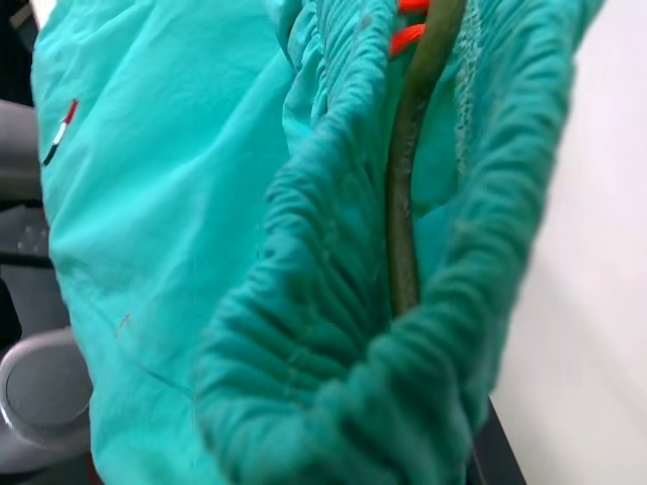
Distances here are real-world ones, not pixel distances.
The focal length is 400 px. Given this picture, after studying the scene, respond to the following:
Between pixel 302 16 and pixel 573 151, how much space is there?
0.451 ft

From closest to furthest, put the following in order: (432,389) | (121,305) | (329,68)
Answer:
(432,389) < (329,68) < (121,305)

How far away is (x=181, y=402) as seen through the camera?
122mm

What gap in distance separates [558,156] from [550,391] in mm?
104

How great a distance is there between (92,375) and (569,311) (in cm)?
18.9

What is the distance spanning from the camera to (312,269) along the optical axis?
0.076 meters

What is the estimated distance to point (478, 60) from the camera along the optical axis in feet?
0.277

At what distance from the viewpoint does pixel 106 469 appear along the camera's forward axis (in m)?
0.121

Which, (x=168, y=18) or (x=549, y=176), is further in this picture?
(x=168, y=18)

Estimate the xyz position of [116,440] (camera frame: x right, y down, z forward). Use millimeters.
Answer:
(-64, 62, 124)

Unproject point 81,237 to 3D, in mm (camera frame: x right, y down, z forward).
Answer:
(-93, -2, 153)

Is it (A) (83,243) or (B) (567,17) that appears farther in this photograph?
(A) (83,243)

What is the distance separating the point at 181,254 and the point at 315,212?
7.3 cm

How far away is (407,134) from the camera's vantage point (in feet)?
0.298

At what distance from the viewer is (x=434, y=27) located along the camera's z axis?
0.088 meters

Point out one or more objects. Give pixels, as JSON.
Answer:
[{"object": "hanger wire", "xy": [406, 191]}]

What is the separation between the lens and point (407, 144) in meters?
0.091

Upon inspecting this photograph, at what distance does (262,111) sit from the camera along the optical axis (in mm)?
144
